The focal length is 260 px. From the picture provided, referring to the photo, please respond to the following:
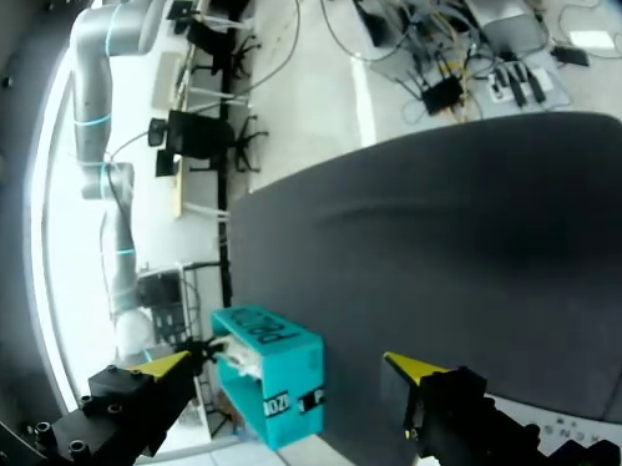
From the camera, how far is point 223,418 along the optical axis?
287.4cm

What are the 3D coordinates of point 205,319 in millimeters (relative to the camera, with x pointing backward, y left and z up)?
(-3068, 1363, -1106)

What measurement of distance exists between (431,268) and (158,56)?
4198 mm

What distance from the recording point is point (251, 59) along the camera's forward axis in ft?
9.027

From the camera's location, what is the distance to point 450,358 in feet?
1.034

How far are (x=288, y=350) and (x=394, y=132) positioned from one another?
1.118 m

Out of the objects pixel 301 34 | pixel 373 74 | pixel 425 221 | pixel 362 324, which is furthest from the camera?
pixel 301 34

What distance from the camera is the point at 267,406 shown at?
464 mm

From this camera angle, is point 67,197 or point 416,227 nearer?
point 416,227

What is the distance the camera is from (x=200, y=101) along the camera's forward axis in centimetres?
291.1

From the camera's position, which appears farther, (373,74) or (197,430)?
(197,430)

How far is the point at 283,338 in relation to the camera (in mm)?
569

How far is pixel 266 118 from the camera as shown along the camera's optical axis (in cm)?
242.9

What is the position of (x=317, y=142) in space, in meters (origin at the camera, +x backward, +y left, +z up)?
(-1.804, -0.051, 0.646)

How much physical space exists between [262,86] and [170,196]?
167.6 centimetres

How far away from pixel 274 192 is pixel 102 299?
2940mm

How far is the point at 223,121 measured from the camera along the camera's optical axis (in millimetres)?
2294

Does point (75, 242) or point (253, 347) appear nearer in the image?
point (253, 347)

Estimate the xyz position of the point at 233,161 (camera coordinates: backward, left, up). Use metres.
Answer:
(-2.944, 0.896, 0.863)

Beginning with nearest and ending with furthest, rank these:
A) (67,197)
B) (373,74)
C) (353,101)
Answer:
(373,74) → (353,101) → (67,197)

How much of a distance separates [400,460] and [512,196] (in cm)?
50.1

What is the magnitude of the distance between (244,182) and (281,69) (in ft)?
4.271

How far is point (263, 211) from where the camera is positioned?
0.791m
